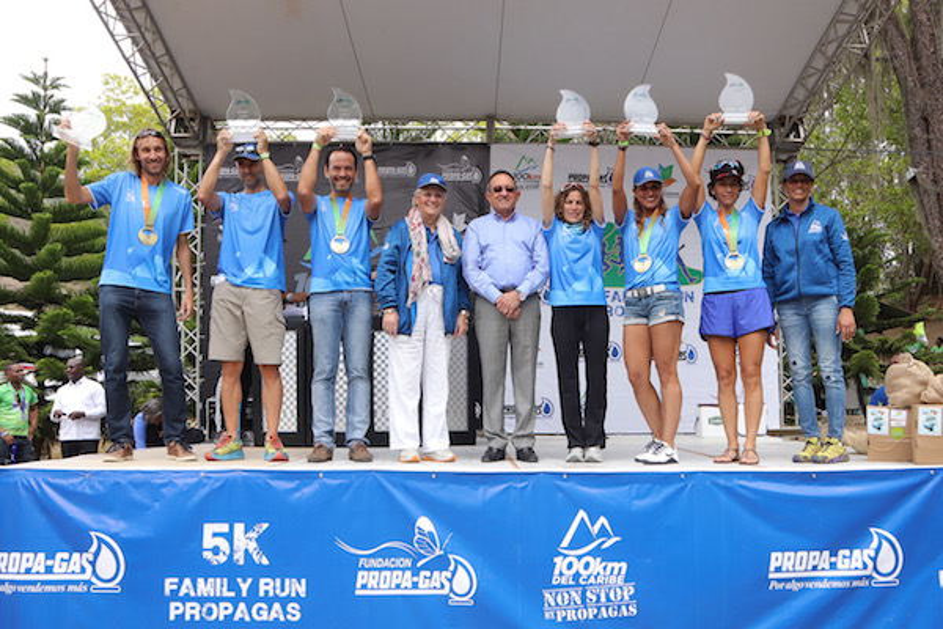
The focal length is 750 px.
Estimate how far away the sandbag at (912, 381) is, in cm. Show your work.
Edges: (917, 359), (891, 407)
Actual span ≈ 26.0 cm
Apparent span = √((917 - 891)² + (407 - 359)²) = 55 px
Depth = focal length · actual span / apparent span = 750 · 26.0 / 55 = 354.5 cm
